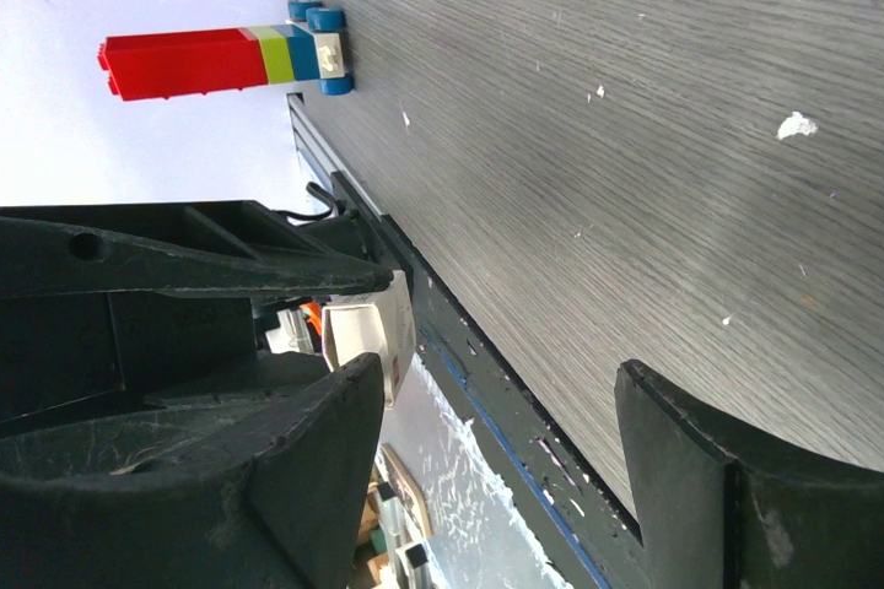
1. sideways offset the small white box near column 368, row 319 vs gripper
Report lengths in cm. A rough figure will do. Just the number. Count right as positive.
-4
